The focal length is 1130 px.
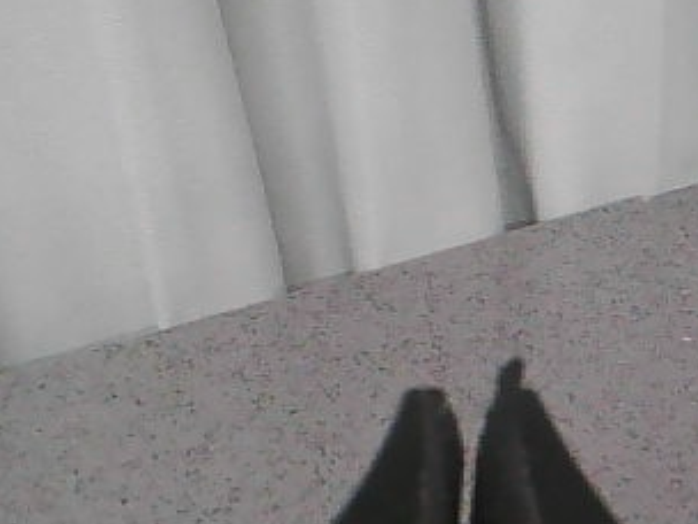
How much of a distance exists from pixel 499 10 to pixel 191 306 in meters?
0.227

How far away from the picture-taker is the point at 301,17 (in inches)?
22.26

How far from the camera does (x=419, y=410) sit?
0.106 m

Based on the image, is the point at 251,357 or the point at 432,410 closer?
the point at 432,410

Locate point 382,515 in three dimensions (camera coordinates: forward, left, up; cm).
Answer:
(8.8, -0.3, -1.9)

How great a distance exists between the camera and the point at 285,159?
24.01 inches

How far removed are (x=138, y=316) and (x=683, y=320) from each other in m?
0.284

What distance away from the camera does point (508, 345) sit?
1.888 feet

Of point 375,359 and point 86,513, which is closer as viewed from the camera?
point 86,513

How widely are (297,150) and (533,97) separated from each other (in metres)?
0.134

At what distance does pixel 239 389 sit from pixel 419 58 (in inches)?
7.46

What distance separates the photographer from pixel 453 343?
0.581m

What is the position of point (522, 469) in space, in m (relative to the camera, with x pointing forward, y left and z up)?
(0.094, -0.014, -0.017)

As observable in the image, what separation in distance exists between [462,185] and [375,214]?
0.054 meters

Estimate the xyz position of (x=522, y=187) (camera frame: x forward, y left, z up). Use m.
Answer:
(0.664, -0.102, 0.044)

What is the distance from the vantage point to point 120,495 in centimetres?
52.8

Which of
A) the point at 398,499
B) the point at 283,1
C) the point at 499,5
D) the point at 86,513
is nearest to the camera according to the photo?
the point at 398,499

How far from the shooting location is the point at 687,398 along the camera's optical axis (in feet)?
1.749

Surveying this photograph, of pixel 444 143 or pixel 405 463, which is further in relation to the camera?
pixel 444 143

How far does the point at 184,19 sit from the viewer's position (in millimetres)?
517

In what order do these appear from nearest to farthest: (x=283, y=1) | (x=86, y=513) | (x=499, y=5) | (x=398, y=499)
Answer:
(x=398, y=499) → (x=86, y=513) → (x=283, y=1) → (x=499, y=5)

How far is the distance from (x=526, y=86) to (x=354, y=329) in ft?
0.536

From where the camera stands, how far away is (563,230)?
64.6cm
